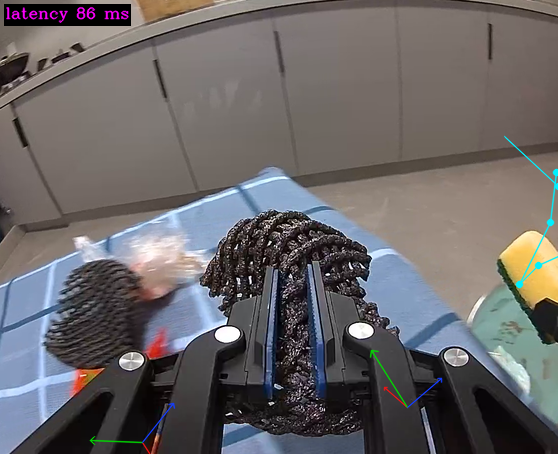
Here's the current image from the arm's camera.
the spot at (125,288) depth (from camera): 26.5 cm.
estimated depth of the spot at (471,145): 115.7 cm.
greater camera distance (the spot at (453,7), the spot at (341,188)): The spot at (341,188).
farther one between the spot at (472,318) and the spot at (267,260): The spot at (472,318).
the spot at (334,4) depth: 82.1 cm.
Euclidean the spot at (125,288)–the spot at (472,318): 38.7 cm.
